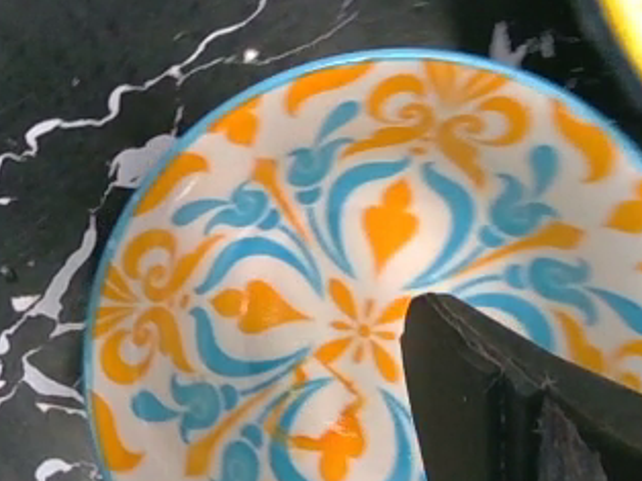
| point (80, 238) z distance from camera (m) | 0.21 |
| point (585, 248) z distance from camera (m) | 0.18 |
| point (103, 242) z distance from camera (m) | 0.21 |
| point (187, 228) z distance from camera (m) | 0.17 |
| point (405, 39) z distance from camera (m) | 0.21 |
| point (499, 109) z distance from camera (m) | 0.16 |
